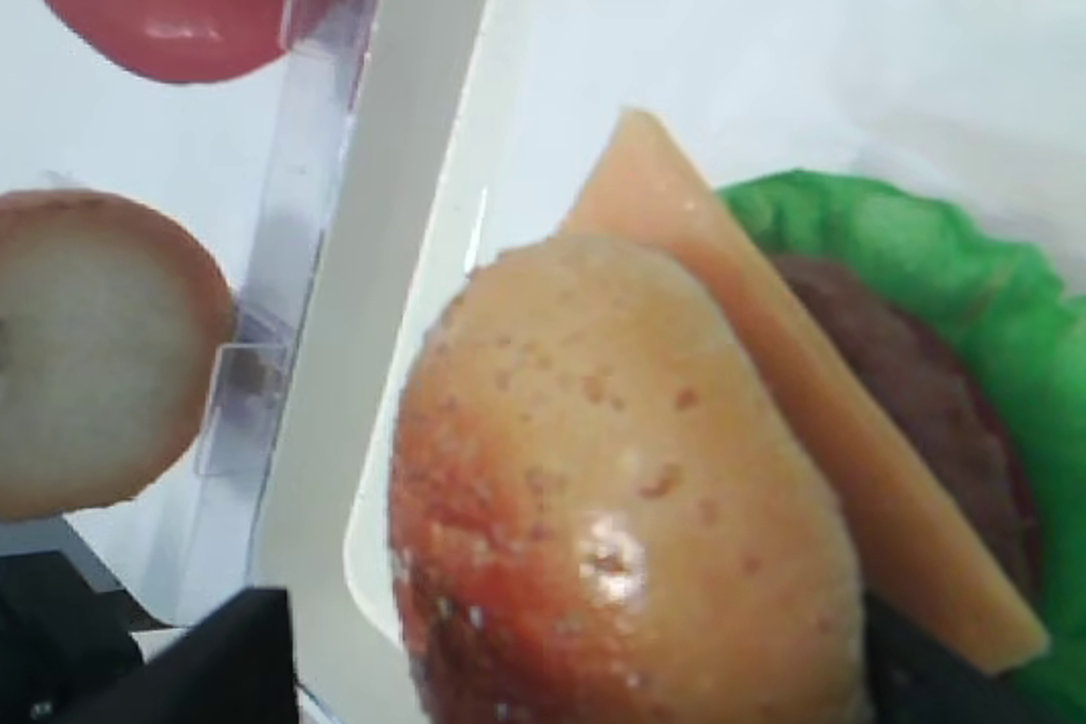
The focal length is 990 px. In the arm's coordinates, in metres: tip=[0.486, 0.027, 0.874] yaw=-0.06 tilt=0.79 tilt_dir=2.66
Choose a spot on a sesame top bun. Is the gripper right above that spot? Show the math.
Sesame top bun: pixel (609, 578)
Going straight down, the gripper lands at: (549, 650)
Gap right in the picture: about 0.024 m
Gap up in the picture: about 0.015 m
Picture right, in the arm's axes = (cos(yaw), sin(yaw)) = (cos(-0.06), sin(-0.06)) = (0.998, -0.060)
Picture up, in the arm's axes = (-sin(yaw), cos(yaw)) = (0.060, 0.998)
Move = gap right * picture right + gap up * picture up = 0.024 * (0.998, -0.060) + 0.015 * (0.060, 0.998) = (0.025, 0.014) m
Goal = tip + move = (0.486, 0.027) + (0.025, 0.014) = (0.511, 0.041) m
Distance to move = sqrt(0.025^2 + 0.014^2) = 0.029 m
Lined up (within 0.02 m)? 0.029 >= 0.02, so no
